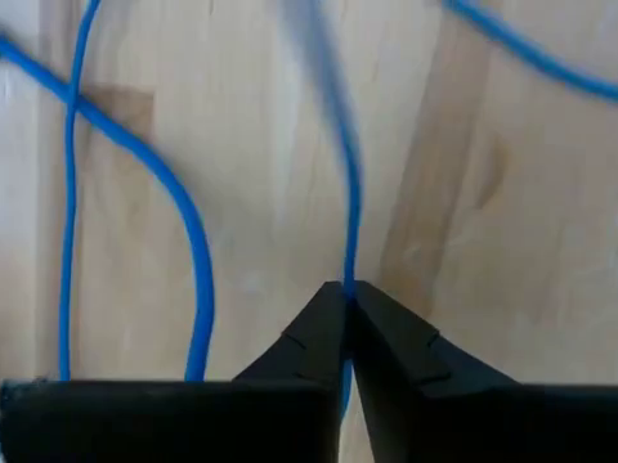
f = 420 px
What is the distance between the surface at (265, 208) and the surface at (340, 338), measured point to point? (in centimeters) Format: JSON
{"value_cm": 5.0}
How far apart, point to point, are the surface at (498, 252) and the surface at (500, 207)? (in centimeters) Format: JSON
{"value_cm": 1.1}
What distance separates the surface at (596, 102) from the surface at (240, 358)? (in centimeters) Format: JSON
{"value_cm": 11.1}
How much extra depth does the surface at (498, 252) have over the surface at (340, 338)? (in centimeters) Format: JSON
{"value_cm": 2.5}
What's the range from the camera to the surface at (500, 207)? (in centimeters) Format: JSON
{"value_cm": 9.8}
